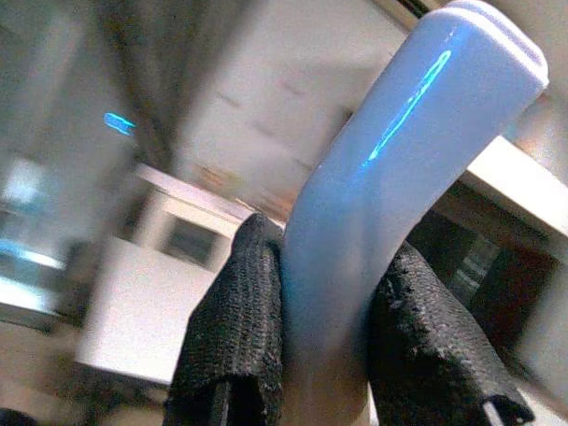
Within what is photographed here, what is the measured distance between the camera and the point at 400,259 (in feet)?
0.236

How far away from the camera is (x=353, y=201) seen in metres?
0.066

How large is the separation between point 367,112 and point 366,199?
0.016 meters

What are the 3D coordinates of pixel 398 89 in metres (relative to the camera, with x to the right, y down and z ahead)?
(0.020, -0.022, 0.067)

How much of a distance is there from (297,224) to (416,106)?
30 mm

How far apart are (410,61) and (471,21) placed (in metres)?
0.011

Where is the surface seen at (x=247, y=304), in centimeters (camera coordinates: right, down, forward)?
(-0.6, 1.4, 6.0)

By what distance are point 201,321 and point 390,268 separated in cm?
3.6

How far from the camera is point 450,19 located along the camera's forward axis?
2.57 inches

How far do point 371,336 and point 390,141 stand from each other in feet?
0.118

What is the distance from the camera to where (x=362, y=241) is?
66 mm

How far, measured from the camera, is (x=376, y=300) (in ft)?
0.229

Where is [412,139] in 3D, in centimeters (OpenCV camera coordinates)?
(2.2, -1.3, 6.6)

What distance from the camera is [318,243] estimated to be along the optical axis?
68mm

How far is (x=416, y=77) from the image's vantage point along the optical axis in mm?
65

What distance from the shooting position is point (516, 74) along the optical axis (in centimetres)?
6.6

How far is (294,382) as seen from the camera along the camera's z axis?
73 mm

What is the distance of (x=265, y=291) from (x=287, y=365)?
0.062 ft
